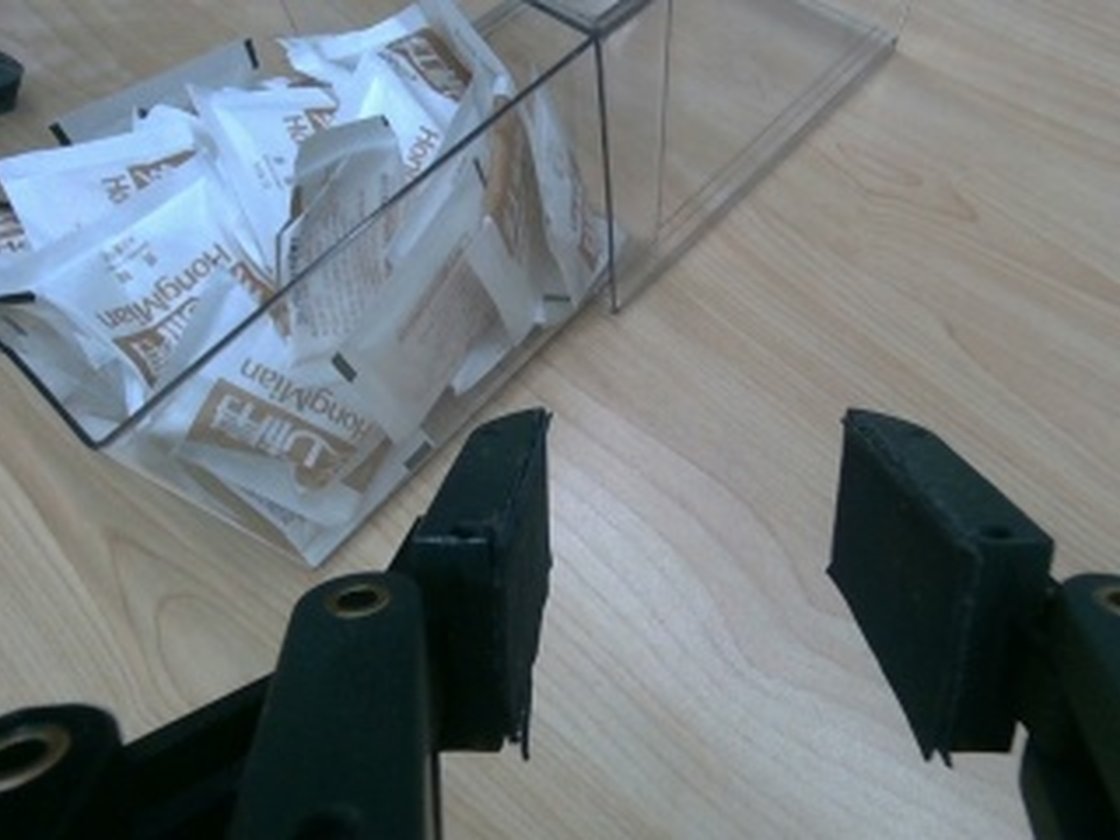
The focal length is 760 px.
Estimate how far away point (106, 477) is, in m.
0.242
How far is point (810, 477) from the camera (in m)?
0.237
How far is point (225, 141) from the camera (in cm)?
21.4
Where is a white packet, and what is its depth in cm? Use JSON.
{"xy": [71, 183], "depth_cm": 20.8}
